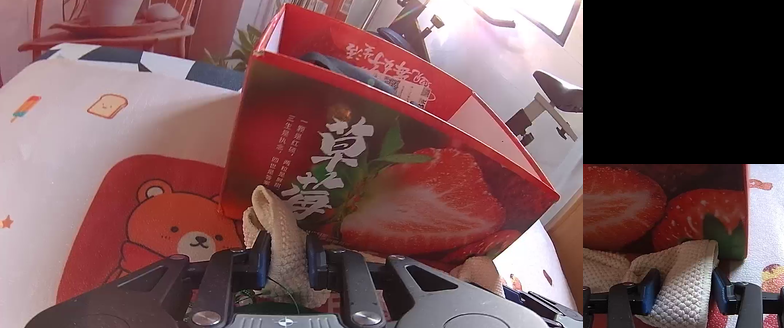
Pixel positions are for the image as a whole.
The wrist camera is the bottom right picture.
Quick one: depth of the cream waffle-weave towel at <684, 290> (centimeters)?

Maybe 11.6 centimeters.

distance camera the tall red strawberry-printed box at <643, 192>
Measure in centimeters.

Depth: 16.0 centimeters.

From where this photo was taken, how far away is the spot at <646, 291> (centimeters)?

Its depth is about 9.7 centimeters.

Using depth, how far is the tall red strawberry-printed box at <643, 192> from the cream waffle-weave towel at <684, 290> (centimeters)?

My estimate is 8.5 centimeters.

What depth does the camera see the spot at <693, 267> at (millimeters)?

Depth: 130 millimeters.

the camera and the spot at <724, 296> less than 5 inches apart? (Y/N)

Y.

